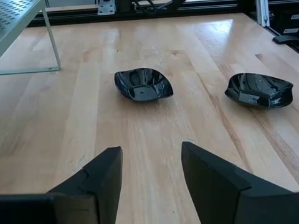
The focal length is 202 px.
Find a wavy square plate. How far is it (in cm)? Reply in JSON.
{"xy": [143, 84], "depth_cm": 34.5}
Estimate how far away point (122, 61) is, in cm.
43.0
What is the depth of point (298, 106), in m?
0.312
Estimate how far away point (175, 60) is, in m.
0.425
